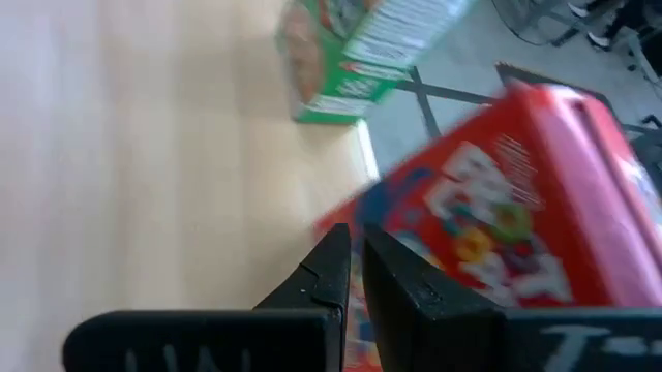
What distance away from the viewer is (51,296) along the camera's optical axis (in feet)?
0.374

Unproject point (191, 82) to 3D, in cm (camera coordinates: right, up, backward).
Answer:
(-6.8, 5.0, -16.6)

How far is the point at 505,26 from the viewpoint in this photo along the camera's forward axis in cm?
221.5

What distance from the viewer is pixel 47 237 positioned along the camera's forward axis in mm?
120

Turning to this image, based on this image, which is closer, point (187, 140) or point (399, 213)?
point (399, 213)

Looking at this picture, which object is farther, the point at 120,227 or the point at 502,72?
the point at 502,72

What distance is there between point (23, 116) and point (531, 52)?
2699 mm

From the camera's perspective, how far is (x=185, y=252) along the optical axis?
0.449 feet

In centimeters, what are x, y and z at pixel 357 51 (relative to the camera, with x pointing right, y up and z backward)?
(1.2, 5.9, -15.0)

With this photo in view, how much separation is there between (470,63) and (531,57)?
690 mm

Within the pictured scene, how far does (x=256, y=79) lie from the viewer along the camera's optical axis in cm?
18.2

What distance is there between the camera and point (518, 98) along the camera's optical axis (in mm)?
76

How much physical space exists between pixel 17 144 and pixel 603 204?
18.3 centimetres

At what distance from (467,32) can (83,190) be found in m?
2.223

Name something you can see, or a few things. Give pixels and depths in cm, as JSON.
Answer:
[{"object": "red box", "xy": [497, 218], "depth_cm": 7.9}]

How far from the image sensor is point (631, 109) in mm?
2589

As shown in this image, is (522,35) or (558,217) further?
(522,35)

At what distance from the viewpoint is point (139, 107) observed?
15.1cm
